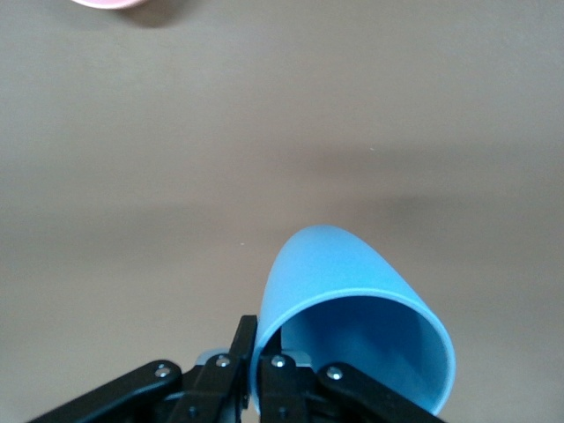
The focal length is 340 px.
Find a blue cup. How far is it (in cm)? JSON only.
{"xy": [349, 303], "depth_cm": 22.5}
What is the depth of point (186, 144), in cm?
39.9
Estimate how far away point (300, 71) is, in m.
0.37
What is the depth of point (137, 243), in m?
0.44
